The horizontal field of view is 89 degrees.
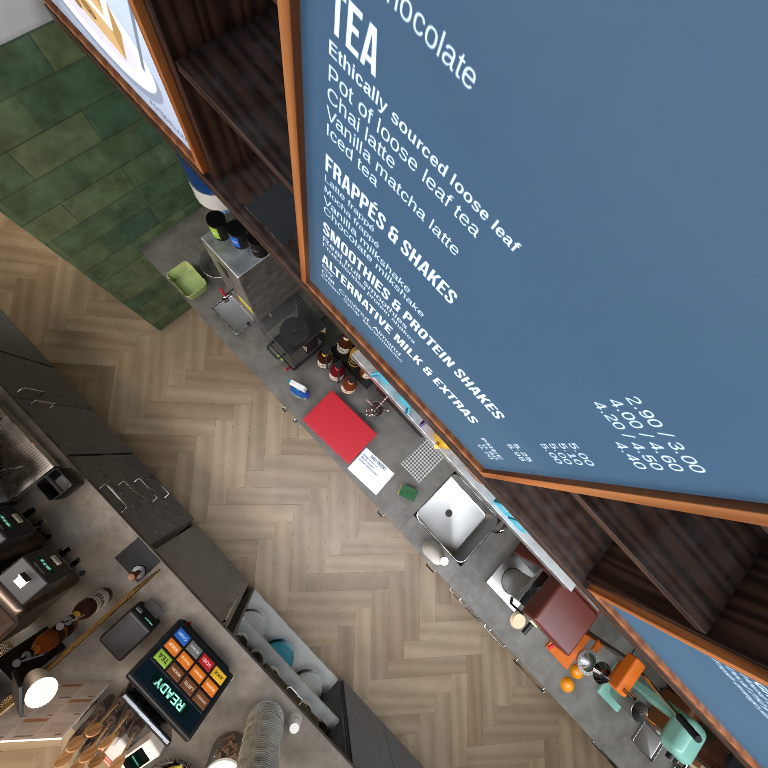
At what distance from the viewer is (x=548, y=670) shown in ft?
6.856

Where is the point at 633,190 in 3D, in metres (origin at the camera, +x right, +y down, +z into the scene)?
(0.181, -0.140, 0.281)

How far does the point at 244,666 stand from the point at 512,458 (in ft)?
5.979

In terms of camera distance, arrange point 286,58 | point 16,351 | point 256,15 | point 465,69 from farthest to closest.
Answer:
point 16,351, point 256,15, point 286,58, point 465,69

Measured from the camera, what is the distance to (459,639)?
114.11 inches

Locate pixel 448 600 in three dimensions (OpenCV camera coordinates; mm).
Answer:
(487, 1635, 2930)

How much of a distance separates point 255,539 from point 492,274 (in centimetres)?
282.1

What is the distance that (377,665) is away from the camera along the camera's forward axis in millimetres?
2775

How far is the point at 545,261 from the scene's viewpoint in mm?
389

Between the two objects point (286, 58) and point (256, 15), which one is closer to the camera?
point (286, 58)

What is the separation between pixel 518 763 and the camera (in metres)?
2.830

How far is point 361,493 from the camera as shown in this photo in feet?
9.668

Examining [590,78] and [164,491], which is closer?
[590,78]

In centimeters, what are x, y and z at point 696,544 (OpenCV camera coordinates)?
(62.4, 32.0, 77.4)

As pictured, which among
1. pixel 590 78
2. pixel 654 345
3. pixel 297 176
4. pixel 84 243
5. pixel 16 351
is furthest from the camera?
pixel 16 351

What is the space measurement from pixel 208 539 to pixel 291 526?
1.815 feet

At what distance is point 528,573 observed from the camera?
6.956ft

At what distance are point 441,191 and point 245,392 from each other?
8.983ft

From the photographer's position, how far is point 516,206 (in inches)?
14.53

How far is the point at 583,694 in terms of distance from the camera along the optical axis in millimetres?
2101

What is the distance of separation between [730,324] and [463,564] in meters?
2.084

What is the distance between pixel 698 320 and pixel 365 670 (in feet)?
10.618

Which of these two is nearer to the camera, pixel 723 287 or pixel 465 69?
pixel 723 287
